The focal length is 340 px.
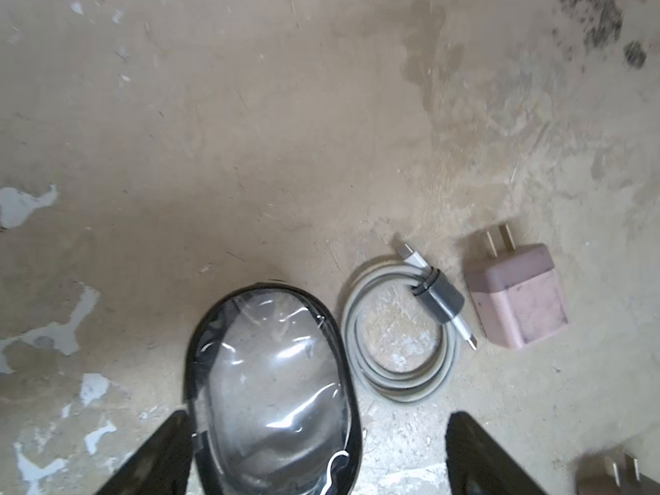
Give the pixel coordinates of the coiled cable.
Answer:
(406, 389)

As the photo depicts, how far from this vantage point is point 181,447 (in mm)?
88

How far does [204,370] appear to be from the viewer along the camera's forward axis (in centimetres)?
15.8

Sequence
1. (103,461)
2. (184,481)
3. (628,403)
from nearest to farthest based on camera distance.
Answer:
(184,481) < (103,461) < (628,403)

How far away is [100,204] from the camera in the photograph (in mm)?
180

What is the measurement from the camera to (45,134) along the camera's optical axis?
179 mm

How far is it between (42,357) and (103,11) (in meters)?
0.183

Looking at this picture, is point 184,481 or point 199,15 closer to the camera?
point 184,481

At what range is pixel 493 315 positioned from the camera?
0.628 ft

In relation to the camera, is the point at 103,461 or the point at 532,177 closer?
the point at 103,461

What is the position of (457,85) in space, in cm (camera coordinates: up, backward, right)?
(10.0, -22.4, 8.3)

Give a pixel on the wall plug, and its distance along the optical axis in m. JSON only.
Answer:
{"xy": [517, 295], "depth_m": 0.186}

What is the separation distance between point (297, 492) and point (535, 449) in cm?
14.6

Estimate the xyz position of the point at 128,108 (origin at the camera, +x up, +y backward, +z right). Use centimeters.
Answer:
(7.4, -18.8, -11.5)

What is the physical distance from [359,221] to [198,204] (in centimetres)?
9.3

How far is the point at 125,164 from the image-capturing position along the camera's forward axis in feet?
0.605

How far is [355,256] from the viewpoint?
0.661 feet

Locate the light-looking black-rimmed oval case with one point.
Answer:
(272, 409)

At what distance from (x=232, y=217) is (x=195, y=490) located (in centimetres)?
13.5

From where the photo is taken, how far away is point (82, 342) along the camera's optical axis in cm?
17.2
